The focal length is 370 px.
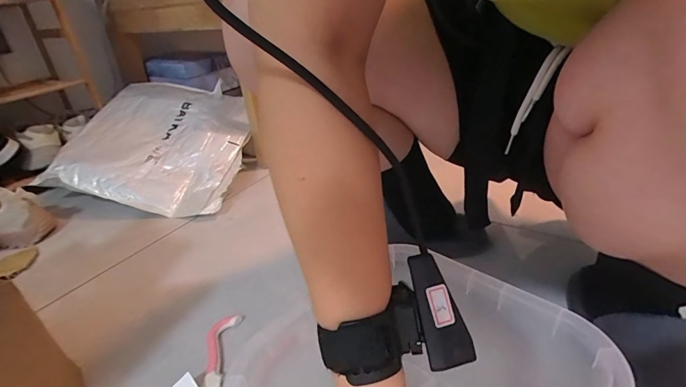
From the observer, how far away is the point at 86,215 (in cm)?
83.0

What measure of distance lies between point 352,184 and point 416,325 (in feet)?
0.31

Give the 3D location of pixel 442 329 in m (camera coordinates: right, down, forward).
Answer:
(0.060, 0.083, 0.223)

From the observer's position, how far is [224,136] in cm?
89.8

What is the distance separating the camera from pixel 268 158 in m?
0.20

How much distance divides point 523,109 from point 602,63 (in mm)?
172

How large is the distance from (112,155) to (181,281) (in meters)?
0.41

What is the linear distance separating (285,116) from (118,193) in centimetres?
74.4

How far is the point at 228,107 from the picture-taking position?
0.97m

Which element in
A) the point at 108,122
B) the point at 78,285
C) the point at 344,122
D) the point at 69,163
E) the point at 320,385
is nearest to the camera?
the point at 344,122

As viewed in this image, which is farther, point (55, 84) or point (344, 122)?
point (55, 84)

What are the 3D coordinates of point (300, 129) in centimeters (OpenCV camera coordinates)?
(-2.2, -3.3, 19.3)

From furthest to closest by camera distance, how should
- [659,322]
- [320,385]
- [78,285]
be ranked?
[78,285], [320,385], [659,322]

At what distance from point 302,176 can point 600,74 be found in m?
0.16

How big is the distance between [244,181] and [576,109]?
73.3 centimetres

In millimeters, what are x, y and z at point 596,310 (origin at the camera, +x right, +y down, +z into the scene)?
(286, 132, 414)

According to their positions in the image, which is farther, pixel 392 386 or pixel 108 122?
pixel 108 122

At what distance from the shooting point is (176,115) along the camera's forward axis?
943mm

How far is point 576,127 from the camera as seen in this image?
21.9 cm

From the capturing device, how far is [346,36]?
204 mm

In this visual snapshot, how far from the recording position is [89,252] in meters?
0.68

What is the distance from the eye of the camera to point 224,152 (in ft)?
2.84
